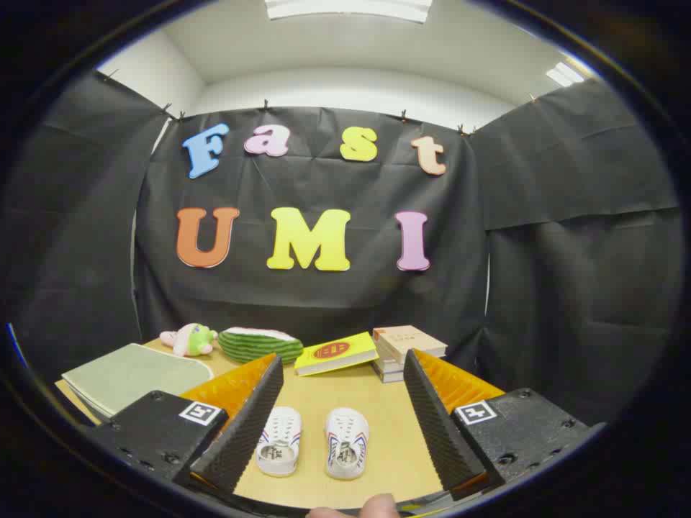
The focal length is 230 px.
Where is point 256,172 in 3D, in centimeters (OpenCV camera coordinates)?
(-40.6, -45.9, 94.1)

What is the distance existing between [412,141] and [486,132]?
43.5 cm

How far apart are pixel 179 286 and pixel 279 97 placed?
126.2 centimetres

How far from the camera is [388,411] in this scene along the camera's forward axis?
44.0 cm

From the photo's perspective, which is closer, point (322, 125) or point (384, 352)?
point (384, 352)

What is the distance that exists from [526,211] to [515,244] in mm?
178

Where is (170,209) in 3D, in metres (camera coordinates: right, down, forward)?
(-0.846, -0.279, 0.864)

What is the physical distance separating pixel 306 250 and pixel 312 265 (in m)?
0.077

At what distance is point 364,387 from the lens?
0.584m

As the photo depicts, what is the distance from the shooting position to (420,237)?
100.0cm

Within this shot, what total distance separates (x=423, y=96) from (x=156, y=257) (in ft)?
5.980

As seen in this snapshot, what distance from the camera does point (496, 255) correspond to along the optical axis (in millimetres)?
924

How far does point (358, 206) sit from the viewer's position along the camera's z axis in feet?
3.279

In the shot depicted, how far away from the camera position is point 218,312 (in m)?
0.900

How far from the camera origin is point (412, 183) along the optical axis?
1.006 metres

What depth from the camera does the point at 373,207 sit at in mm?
1003

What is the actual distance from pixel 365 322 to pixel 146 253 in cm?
113.3

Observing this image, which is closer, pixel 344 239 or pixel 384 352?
pixel 384 352

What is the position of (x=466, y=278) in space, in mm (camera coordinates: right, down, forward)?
(567, 105, 983)

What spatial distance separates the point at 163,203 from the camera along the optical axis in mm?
845
